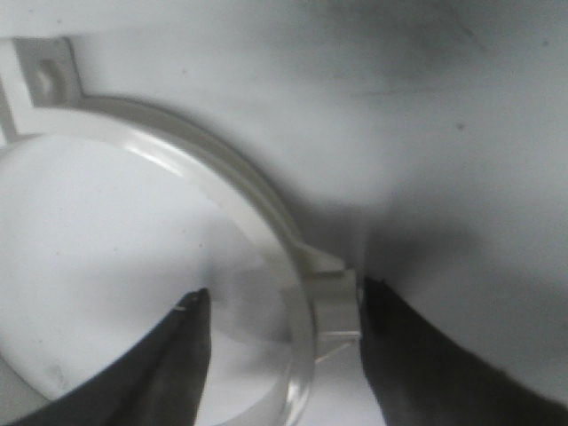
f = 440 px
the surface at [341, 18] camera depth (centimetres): 10
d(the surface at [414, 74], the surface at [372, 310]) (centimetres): 6
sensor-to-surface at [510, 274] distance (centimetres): 11
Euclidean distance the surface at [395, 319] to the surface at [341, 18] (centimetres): 7
